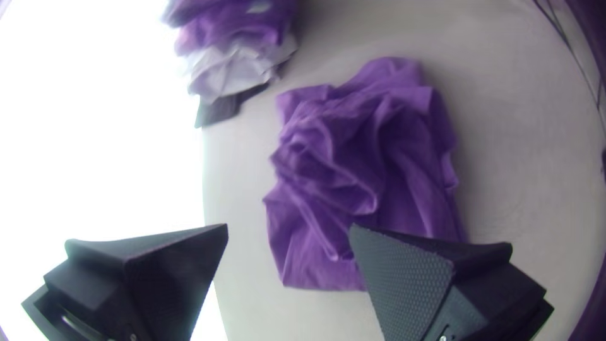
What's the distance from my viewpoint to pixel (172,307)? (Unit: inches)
2.3
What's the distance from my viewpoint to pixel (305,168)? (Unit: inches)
6.9
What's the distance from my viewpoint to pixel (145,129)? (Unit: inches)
18.9
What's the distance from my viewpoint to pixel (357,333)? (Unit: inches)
8.4
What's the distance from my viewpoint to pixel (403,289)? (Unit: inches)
2.4
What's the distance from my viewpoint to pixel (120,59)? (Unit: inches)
16.9
